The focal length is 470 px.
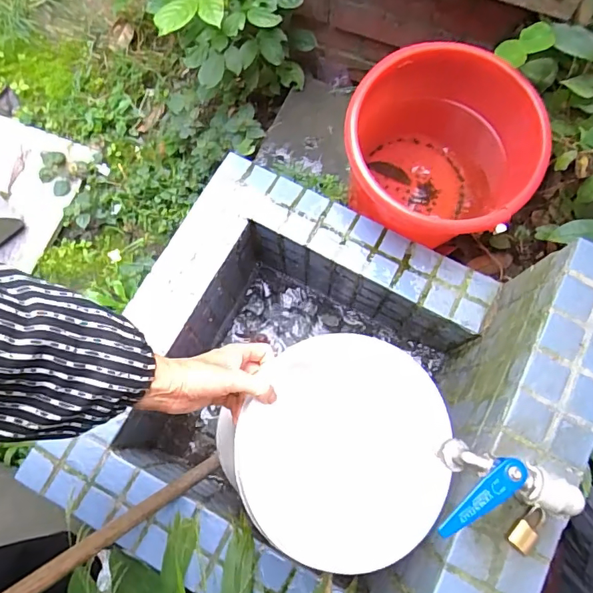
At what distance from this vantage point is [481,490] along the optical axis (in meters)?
0.37

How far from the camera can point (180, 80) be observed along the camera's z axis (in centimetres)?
118.6

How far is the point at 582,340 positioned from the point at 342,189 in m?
0.53

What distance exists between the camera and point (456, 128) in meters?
0.84

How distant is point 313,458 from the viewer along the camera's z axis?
50.5 cm

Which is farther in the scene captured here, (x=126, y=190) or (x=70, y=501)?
(x=126, y=190)

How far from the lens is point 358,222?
2.524ft

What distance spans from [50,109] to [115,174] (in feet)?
0.82

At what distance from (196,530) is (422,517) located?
12.24 inches

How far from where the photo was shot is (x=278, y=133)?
999 millimetres

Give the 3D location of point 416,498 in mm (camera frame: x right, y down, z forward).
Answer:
(129, 217, 506)

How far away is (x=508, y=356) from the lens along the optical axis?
22.70 inches

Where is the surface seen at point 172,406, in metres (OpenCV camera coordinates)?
(-0.116, 0.103, 0.437)

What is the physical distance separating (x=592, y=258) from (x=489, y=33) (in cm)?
53.3

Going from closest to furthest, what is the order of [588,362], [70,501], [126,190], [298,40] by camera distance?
[588,362], [70,501], [298,40], [126,190]

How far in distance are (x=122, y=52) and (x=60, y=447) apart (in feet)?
3.27

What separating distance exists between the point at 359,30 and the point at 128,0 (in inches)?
26.51

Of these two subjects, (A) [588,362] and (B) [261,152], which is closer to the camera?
(A) [588,362]

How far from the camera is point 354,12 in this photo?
34.85 inches

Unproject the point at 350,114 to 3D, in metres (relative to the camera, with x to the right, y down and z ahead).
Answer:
(0.079, -0.267, 0.688)

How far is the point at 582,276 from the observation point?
535mm

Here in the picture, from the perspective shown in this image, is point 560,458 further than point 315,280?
No

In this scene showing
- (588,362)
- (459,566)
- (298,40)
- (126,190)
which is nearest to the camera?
(459,566)
